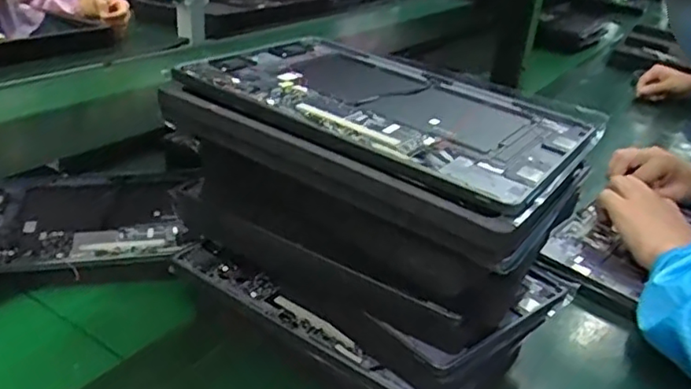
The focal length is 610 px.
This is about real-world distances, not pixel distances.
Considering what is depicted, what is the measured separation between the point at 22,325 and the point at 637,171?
61.4 centimetres

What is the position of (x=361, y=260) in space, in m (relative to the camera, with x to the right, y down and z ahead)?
(0.011, 0.046, 0.428)

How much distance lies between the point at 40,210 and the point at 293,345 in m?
0.32

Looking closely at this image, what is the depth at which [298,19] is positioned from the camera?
5.329 feet

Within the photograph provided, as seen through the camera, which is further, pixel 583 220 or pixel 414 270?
pixel 583 220

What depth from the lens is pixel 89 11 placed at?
1.24 m

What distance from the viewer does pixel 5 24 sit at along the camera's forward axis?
1344mm

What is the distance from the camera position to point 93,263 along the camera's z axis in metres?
0.54

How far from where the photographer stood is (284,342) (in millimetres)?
454

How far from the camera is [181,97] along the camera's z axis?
40.4 cm

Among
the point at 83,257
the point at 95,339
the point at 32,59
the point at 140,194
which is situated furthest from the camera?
the point at 32,59

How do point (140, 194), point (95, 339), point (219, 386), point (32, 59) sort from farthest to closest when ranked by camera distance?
point (32, 59) > point (140, 194) > point (95, 339) > point (219, 386)

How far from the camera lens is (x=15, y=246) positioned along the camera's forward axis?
21.73 inches

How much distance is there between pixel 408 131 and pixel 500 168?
2.55 inches

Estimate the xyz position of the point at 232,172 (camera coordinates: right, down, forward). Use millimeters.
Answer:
(-86, -17, 466)

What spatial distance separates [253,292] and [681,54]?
0.67 metres

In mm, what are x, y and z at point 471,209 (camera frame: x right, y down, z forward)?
(66, 8, 324)

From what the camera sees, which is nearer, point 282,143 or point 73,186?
point 282,143

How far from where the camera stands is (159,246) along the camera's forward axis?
0.57m

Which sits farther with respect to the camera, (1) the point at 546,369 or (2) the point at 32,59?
(2) the point at 32,59

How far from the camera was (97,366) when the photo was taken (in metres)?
0.47

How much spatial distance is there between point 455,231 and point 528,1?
58.2cm

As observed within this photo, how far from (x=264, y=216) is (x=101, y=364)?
170mm
